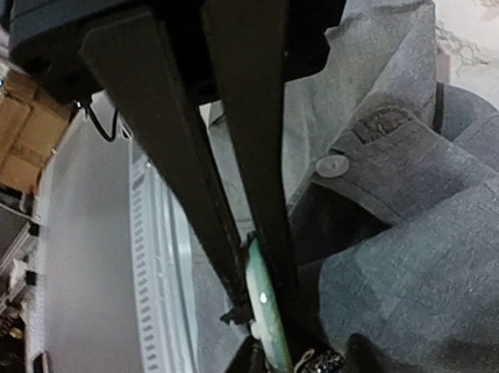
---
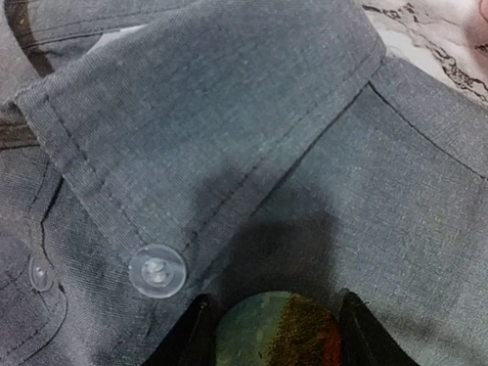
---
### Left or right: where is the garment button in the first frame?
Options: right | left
right

